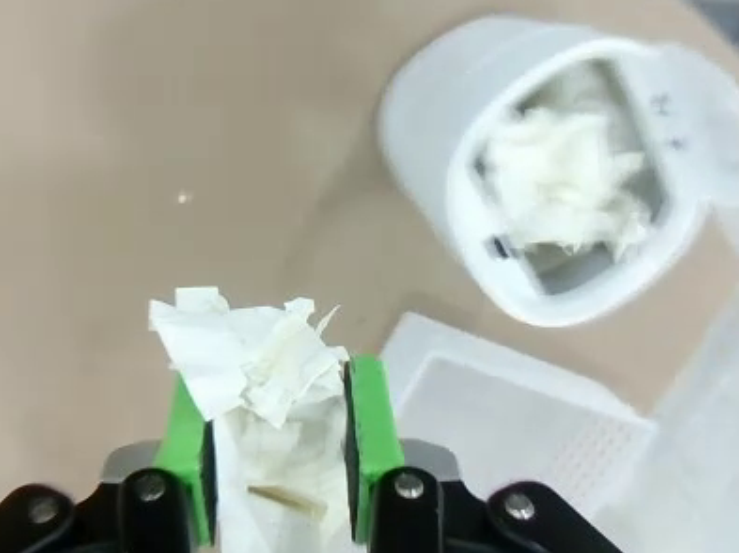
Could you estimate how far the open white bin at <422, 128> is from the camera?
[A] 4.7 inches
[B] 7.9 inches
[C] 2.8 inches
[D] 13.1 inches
D
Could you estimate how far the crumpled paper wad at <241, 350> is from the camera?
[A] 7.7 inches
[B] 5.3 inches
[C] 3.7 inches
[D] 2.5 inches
B
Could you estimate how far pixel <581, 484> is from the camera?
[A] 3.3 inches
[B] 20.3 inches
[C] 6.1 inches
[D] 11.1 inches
B
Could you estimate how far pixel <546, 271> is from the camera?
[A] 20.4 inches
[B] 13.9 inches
B
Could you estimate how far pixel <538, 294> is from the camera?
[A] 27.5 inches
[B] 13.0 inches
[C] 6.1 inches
B
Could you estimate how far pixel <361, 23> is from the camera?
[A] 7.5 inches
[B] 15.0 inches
B
